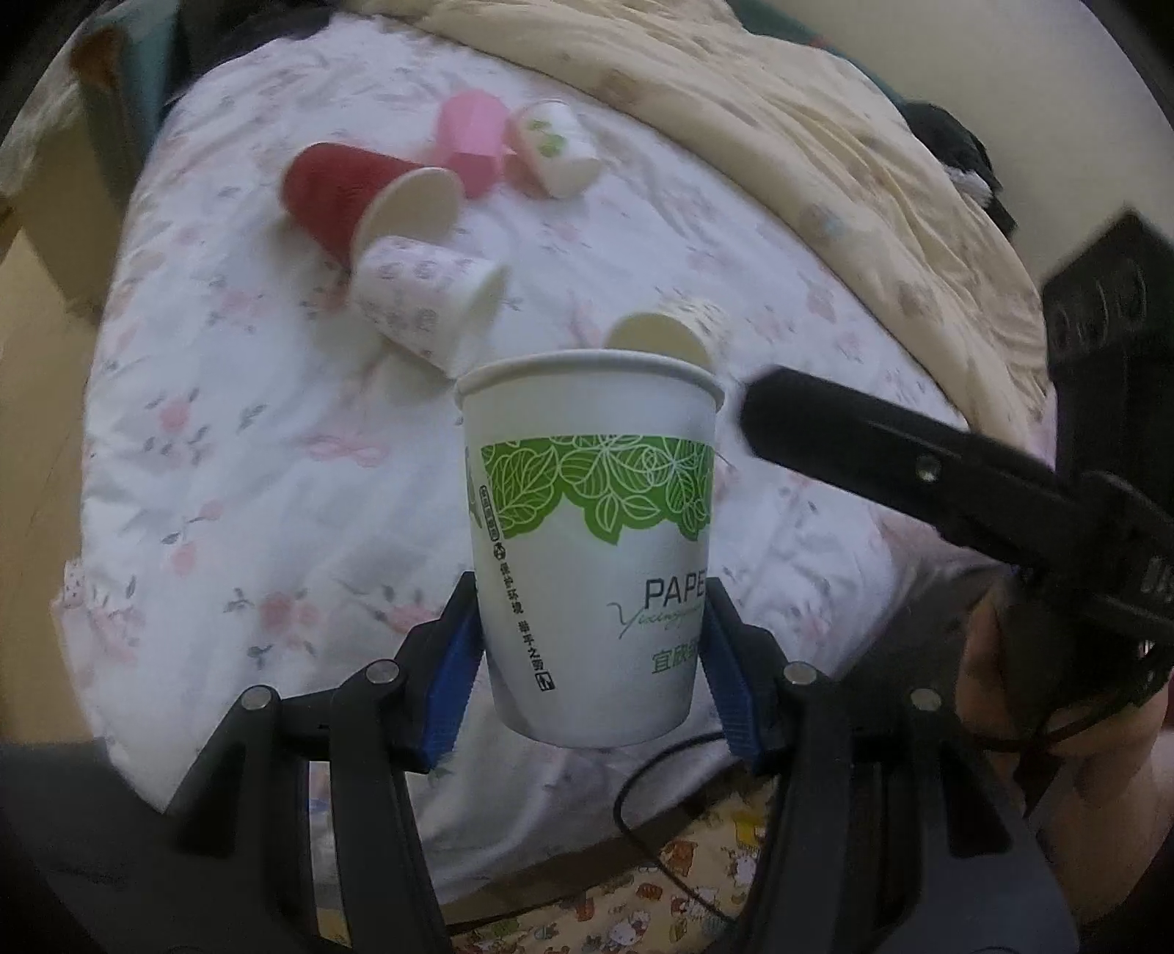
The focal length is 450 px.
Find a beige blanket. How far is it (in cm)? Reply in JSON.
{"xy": [784, 117], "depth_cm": 47.6}
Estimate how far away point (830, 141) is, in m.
0.489
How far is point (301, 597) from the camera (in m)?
0.176
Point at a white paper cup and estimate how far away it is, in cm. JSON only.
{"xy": [588, 452], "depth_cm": 8.6}
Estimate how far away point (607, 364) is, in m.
0.086
